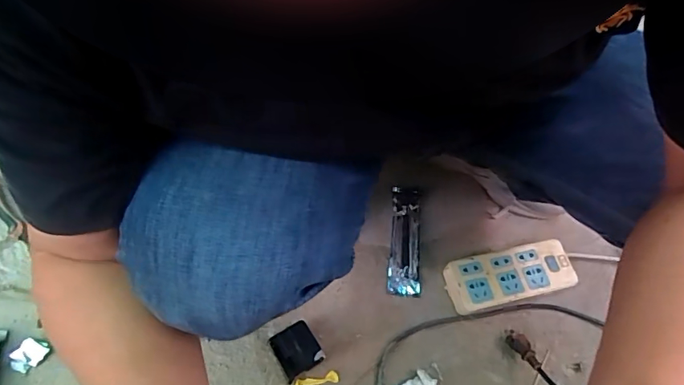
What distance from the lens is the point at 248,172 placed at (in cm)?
27.5

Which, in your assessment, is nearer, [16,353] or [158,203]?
[158,203]

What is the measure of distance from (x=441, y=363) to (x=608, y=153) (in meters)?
0.363

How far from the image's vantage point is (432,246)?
72.0 cm

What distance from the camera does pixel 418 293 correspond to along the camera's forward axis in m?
0.680

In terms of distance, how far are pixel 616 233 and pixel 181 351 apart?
0.416 m

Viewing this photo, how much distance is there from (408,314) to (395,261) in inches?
3.14

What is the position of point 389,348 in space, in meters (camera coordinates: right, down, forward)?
(0.066, 0.216, 0.639)

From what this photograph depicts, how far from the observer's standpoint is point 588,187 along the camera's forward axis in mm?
437

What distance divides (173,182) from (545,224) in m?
0.655

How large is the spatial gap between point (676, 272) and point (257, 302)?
0.237 metres

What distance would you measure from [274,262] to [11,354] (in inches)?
20.31

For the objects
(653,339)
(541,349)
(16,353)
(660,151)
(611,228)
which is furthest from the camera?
(541,349)

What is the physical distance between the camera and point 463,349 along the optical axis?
650 mm

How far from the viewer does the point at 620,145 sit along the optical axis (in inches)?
16.56

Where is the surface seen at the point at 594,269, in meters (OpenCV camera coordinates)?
(0.391, 0.120, 0.714)

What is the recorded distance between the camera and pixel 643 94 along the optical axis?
406 mm

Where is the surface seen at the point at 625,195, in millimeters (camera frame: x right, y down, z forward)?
(256, 3, 415)

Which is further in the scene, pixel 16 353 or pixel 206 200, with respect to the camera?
pixel 16 353

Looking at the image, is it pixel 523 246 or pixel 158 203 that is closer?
pixel 158 203

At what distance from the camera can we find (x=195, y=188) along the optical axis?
0.865 ft

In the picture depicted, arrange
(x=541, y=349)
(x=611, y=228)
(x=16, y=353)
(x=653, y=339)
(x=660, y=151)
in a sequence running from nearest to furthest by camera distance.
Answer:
(x=653, y=339) → (x=660, y=151) → (x=611, y=228) → (x=16, y=353) → (x=541, y=349)

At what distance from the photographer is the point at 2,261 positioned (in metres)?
0.638
